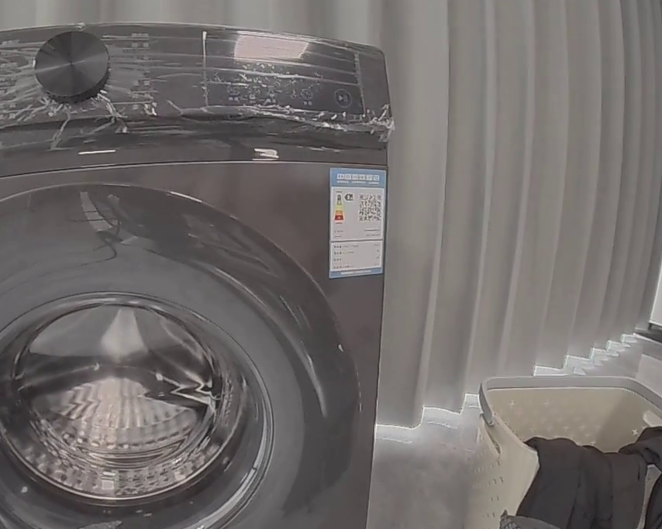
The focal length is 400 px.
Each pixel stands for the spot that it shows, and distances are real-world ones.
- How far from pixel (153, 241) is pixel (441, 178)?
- It comes to 83.2cm.
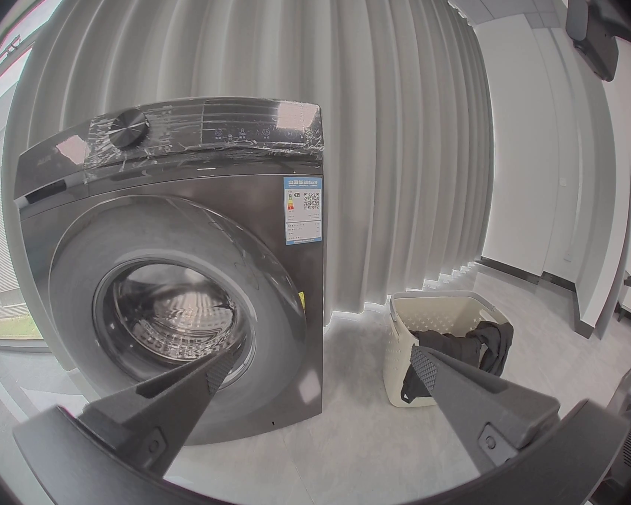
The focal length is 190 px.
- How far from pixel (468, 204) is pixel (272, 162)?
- It comes to 177.0cm.
